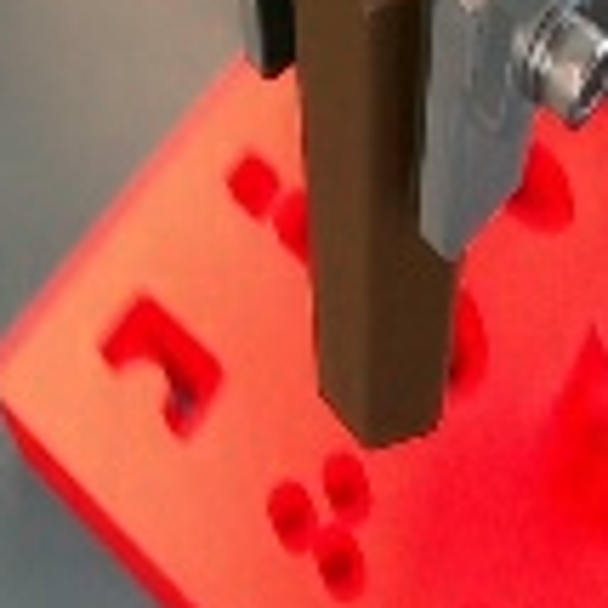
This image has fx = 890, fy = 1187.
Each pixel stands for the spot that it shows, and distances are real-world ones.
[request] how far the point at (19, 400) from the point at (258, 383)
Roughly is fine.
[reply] Estimated: 0.08 meters.
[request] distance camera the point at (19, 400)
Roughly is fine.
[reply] Its depth is about 0.32 meters.
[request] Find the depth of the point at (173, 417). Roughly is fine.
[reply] Somewhere near 0.33 meters.
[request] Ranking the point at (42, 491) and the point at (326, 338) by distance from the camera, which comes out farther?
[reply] The point at (42, 491) sits farther back.
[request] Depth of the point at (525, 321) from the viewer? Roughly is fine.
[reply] Approximately 0.33 meters.
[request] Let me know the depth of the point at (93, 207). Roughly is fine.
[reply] Somewhere near 0.41 meters.
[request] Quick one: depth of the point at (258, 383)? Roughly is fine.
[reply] Estimated at 0.32 meters.
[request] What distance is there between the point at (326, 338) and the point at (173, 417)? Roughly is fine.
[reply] Roughly 0.16 meters in a straight line.
